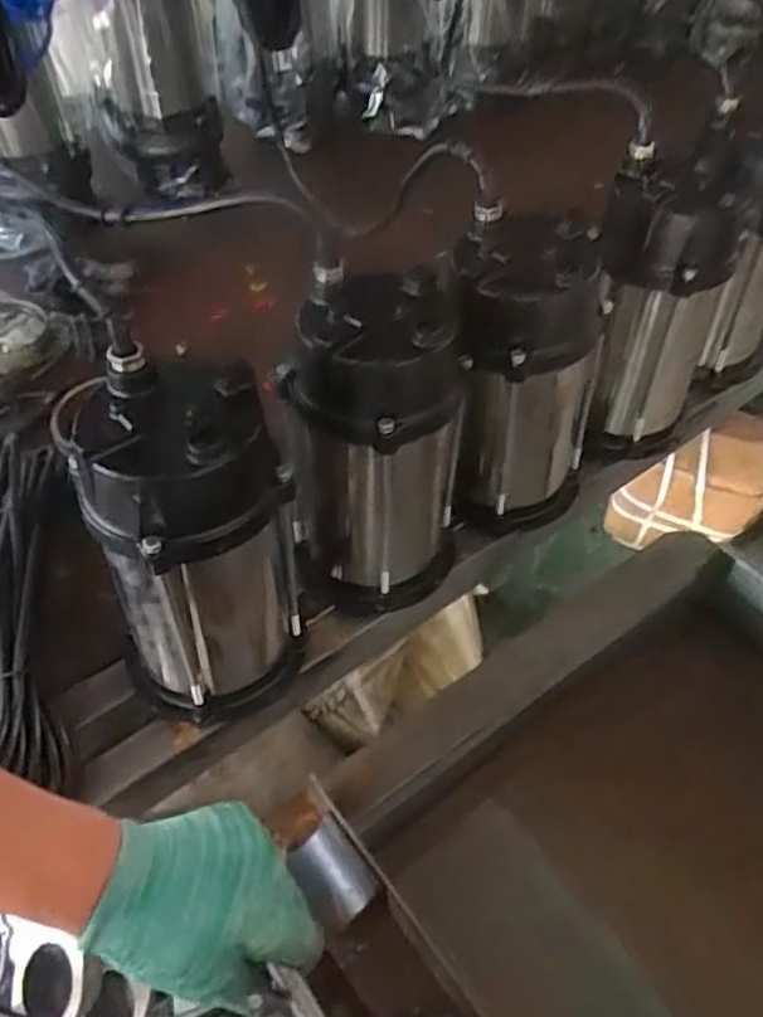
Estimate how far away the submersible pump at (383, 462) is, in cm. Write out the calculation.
Opposite edges: (355, 274), (404, 607)
True span ≈ 26.4 cm
Apparent span = √((404 − 355)² + (607 − 274)²) = 337 px
Focal length ≈ 790 px
Distance = focal length × true span / apparent span = 790 × 26.4 / 337 = 61.9 cm
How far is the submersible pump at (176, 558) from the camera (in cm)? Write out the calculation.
Opposite edges: (112, 349), (240, 707)
True span ≈ 27.4 cm
Apparent span = √((240 − 112)² + (707 − 349)²) = 380 px
Distance = focal length × true span / apparent span = 790 × 27.4 / 380 = 57.0 cm
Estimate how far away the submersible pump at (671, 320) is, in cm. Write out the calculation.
Opposite edges: (661, 170), (641, 455)
True span ≈ 26.9 cm
Apparent span = √((661 − 641)² + (455 − 170)²) = 286 px
Distance = focal length × true span / apparent span = 790 × 26.9 / 286 = 74.3 cm
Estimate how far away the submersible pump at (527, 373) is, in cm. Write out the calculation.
Opposite edges: (527, 215), (529, 528)
True span ≈ 26.3 cm
Apparent span = √((529 − 527)² + (528 − 215)²) = 313 px
Distance = focal length × true span / apparent span = 790 × 26.3 / 313 = 66.4 cm
